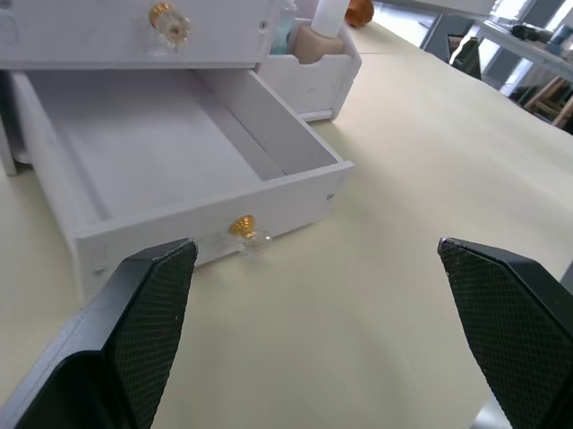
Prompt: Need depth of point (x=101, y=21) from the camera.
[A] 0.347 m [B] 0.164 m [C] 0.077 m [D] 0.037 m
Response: B

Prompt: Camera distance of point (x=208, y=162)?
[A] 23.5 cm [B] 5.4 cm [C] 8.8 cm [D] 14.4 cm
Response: A

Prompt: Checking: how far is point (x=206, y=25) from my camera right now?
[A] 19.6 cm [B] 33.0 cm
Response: A

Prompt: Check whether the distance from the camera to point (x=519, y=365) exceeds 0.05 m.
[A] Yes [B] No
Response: A

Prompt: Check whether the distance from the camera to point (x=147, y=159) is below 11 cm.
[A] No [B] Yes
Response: A

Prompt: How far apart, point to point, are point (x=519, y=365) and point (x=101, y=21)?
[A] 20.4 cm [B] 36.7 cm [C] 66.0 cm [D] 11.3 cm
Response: A

